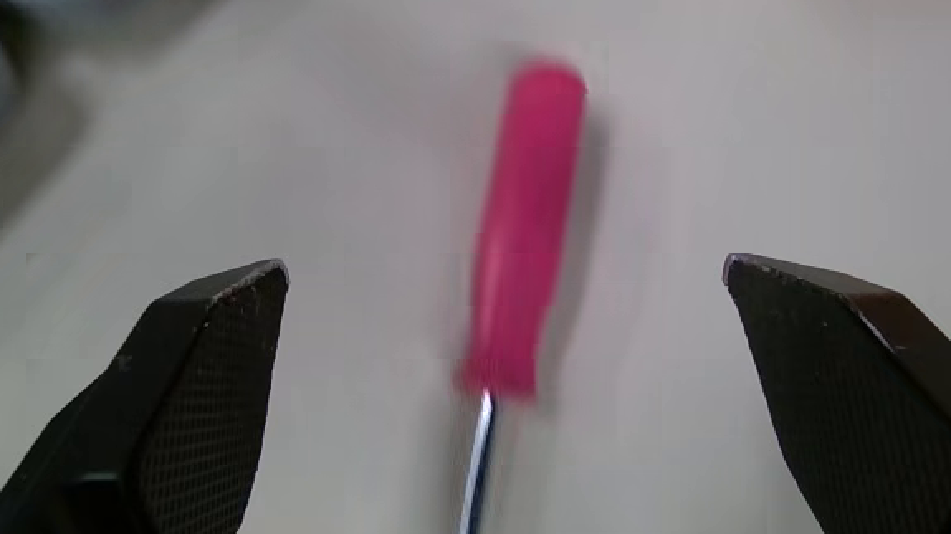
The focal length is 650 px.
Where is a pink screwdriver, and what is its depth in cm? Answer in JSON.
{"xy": [528, 200], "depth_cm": 15.5}
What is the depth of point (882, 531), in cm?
6.6
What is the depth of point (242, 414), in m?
0.080
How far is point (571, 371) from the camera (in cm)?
15.6
